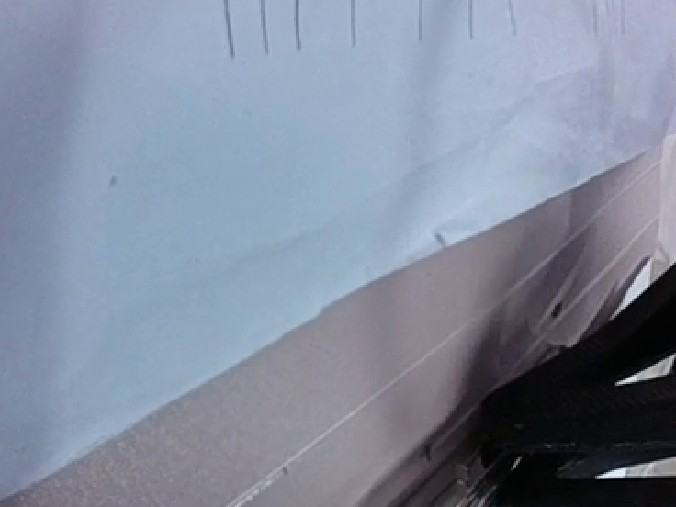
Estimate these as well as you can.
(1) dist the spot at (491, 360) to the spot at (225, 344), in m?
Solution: Roughly 0.081 meters in a straight line.
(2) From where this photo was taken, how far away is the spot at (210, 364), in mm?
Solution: Its depth is about 78 millimeters.
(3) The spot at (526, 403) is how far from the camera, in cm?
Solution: That's 13.1 centimeters.
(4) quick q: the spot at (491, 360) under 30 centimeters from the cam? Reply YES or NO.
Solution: YES
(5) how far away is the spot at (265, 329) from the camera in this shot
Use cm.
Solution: It's 8.4 centimeters away.
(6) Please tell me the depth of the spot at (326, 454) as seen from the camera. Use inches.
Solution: Somewhere near 3.9 inches.
